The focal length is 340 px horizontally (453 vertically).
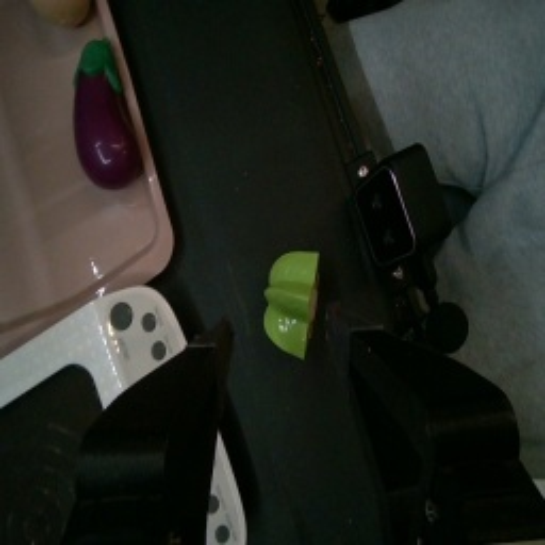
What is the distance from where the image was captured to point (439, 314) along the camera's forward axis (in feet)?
0.669

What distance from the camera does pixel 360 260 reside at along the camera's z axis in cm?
22.8

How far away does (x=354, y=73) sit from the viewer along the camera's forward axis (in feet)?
1.142

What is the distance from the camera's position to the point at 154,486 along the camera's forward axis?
6.9 centimetres

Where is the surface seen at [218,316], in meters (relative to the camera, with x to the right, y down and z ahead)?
(-0.037, 0.021, 0.225)

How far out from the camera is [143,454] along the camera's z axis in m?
0.069

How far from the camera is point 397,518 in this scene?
3.87 inches

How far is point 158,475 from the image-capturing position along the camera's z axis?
68 millimetres

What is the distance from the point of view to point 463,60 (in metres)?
0.344

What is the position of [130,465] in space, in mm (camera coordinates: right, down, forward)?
(-30, 30, 69)

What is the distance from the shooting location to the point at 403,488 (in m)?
0.101
